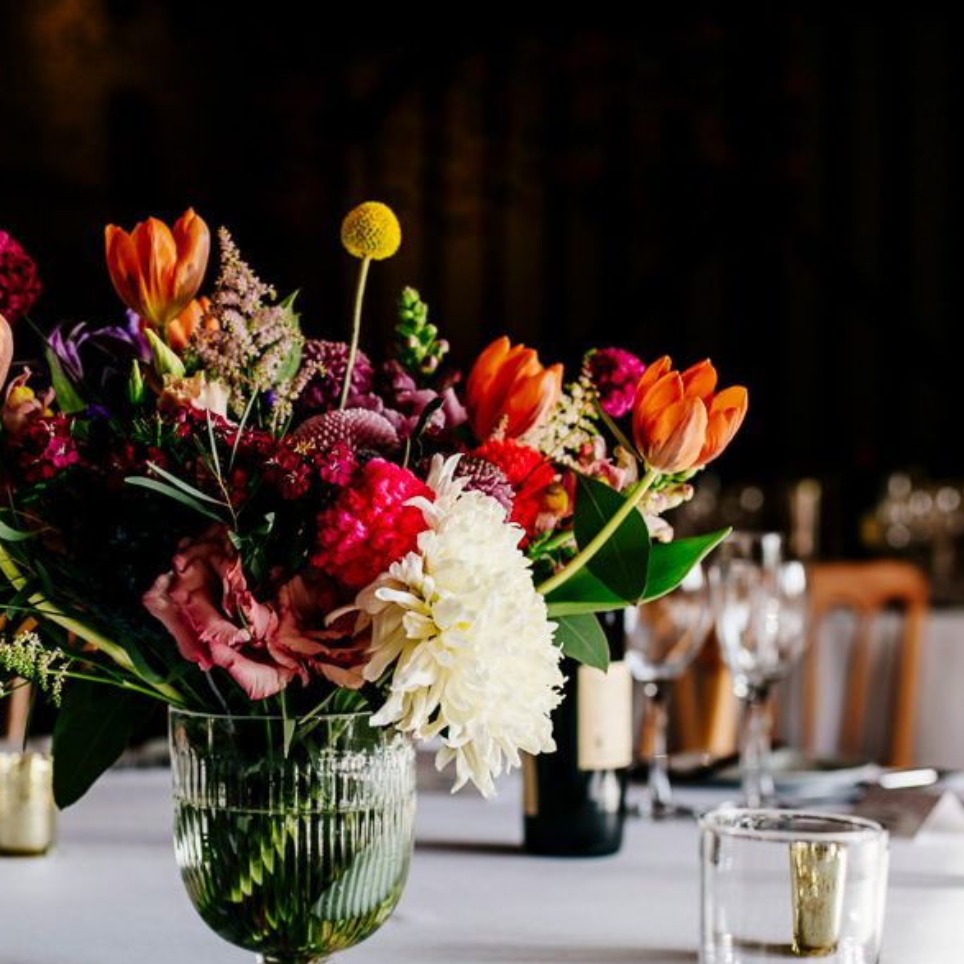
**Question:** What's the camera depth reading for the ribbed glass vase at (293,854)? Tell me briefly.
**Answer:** About 153 cm.

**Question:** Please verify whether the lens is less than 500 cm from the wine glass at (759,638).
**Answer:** Yep.

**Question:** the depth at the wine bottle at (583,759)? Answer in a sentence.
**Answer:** That's 200 cm.

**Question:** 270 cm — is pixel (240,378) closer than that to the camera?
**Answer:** Yep.

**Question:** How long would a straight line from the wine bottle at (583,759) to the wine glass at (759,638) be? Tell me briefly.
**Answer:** approx 32 cm

